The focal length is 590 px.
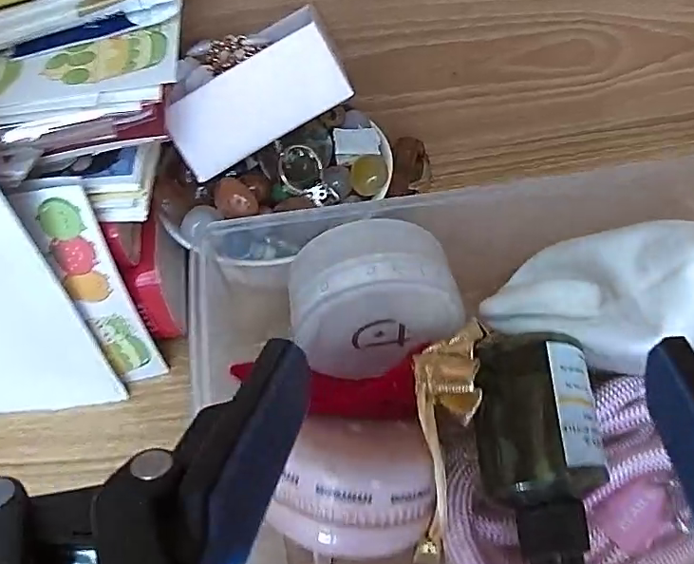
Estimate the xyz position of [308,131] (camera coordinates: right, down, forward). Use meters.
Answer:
(-0.018, -0.065, 0.251)

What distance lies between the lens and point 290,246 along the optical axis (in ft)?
0.731

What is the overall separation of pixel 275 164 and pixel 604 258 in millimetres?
133

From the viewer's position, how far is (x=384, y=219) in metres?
0.212

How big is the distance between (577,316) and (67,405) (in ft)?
0.737

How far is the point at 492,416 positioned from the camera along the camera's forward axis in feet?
0.581

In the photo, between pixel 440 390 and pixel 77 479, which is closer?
pixel 440 390

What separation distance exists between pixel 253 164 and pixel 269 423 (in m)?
0.158

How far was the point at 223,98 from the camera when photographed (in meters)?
0.212

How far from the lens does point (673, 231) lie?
6.51 inches

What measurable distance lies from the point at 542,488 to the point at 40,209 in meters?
0.183

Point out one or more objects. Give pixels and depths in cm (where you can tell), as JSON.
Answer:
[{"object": "clear plastic bin", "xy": [479, 199]}, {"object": "round white case", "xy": [376, 296], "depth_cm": 20.3}, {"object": "white cloth", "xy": [630, 286], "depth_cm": 17.8}, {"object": "dark green bottle", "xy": [540, 438], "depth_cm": 16.3}]

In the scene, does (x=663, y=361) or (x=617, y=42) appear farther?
(x=617, y=42)

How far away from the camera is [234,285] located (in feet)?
0.777

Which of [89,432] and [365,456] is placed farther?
[89,432]

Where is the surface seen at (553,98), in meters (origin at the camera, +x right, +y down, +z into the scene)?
(0.122, -0.110, 0.323)

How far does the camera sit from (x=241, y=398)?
10.3 cm

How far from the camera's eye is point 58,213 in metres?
0.184
